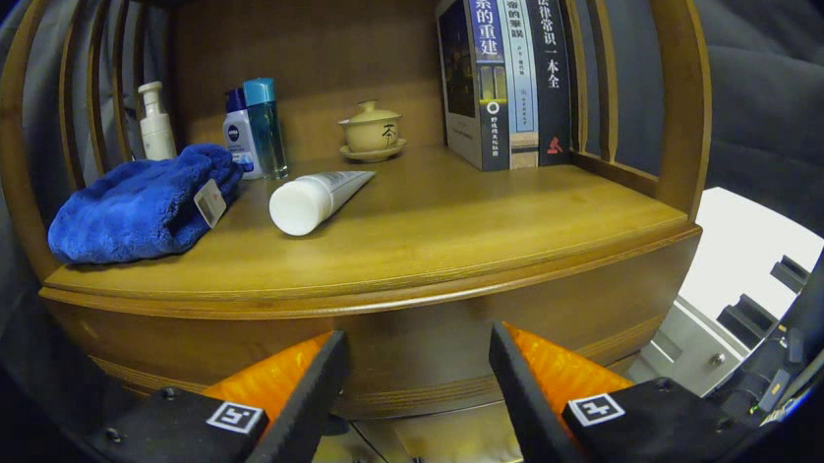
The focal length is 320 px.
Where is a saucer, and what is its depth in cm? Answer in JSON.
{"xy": [374, 155], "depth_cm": 38.5}
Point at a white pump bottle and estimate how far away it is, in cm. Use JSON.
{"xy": [155, 125], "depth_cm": 30.3}
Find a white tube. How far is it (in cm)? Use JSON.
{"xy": [317, 198], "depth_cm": 19.9}
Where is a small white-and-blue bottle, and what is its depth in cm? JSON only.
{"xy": [237, 136], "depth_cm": 35.6}
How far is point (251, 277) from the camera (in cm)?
15.8
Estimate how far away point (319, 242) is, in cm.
19.5
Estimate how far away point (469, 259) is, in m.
0.16
